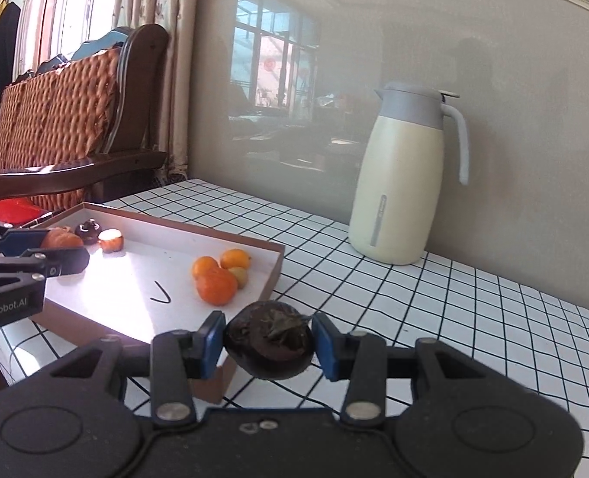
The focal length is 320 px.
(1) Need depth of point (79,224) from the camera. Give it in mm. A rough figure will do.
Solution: The camera is separated from point (79,224) by 403 mm.
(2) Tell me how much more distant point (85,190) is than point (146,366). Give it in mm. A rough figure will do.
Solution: How much farther point (85,190) is than point (146,366) from the camera: 571 mm.
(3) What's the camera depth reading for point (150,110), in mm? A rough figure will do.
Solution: Point (150,110) lies at roughly 743 mm from the camera.
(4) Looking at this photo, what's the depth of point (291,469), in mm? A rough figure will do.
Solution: From where the picture was taken, point (291,469) is about 43 mm away.
